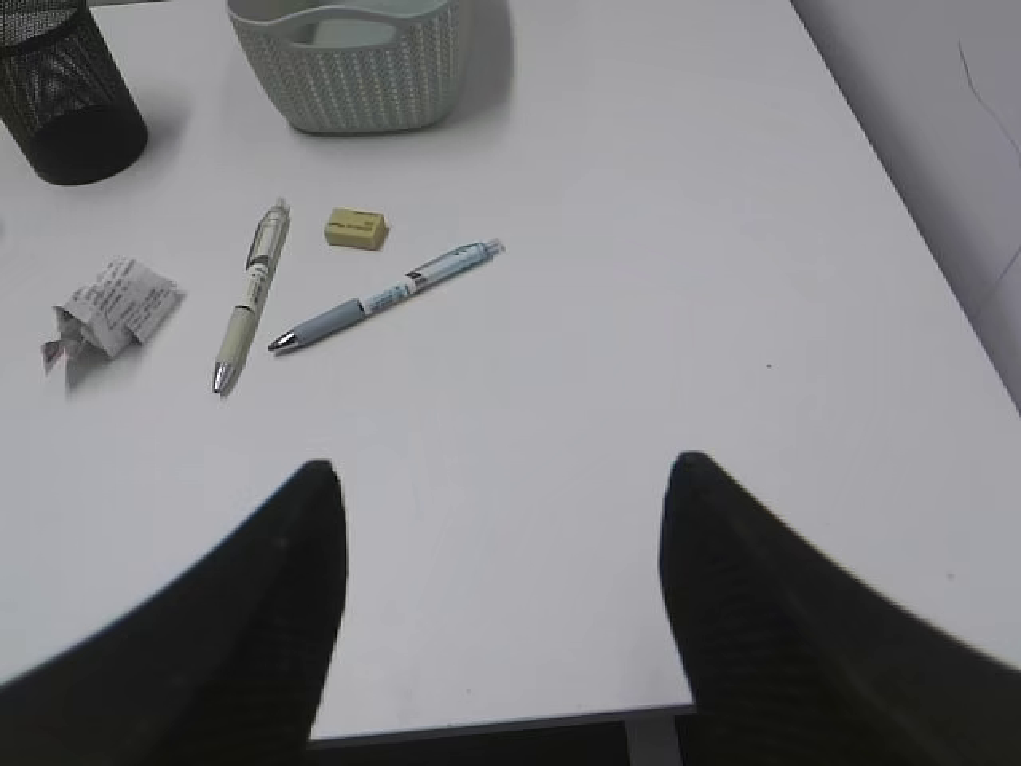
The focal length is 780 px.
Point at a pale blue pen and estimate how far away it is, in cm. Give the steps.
Position in the image: (463, 259)
Endpoints: (271, 350), (500, 241)
Apparent size = sqrt((500 - 271)**2 + (350 - 241)**2) = 254 px
True size ~ 14.3 cm
Depth = focal length * true size / apparent size = 780 * 14.3 / 254 = 43.9 cm
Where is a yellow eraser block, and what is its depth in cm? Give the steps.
Position in the image: (362, 230)
Endpoints: (326, 225), (386, 233)
Apparent size = sqrt((386 - 326)**2 + (233 - 225)**2) = 61 px
True size ~ 3.6 cm
Depth = focal length * true size / apparent size = 780 * 3.6 / 61 = 46.0 cm
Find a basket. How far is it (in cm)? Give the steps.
Position in the image: (370, 64)
Endpoints: (252, 67), (465, 67)
Apparent size = 465 - 252 = 213 px
True size ~ 13.3 cm
Depth = focal length * true size / apparent size = 780 * 13.3 / 213 = 48.7 cm
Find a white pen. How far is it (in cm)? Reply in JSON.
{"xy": [260, 267], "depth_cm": 45.0}
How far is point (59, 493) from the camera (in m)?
0.376
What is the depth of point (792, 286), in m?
0.433
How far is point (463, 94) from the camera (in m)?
0.555
